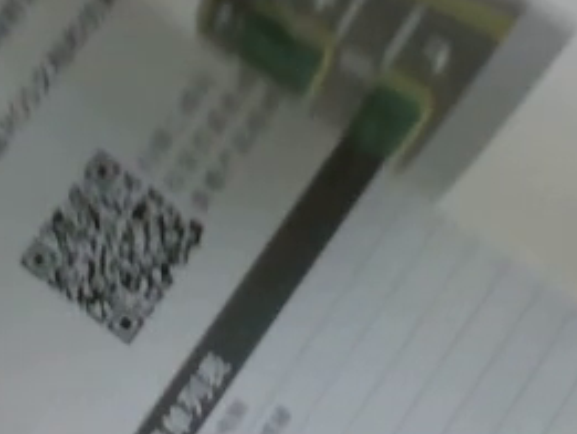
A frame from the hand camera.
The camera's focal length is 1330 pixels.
> How far from the camera would you say point (116,355) is?
A: 15 cm
B: 22 cm
B
> how far away is point (67,277) from the camera in this shot
A: 22 cm
B: 59 cm
C: 36 cm
A
> depth of point (43,131)
A: 93 cm
B: 46 cm
C: 23 cm
C
> How far away from the viewer does point (186,249) sit?
A: 23 cm
B: 8 cm
C: 13 cm
A
> Tell me how far it is between point (67,277) and point (500,311).
A: 31 cm
B: 15 cm
C: 4 cm
D: 7 cm
D
> From the camera, how far is point (29,218)?
A: 47 cm
B: 22 cm
B
> Let me know whether point (107,300) is farther from the camera than 40 cm.
A: Yes
B: No
B
> i need the depth for point (500,311)
A: 44 cm
B: 23 cm
B
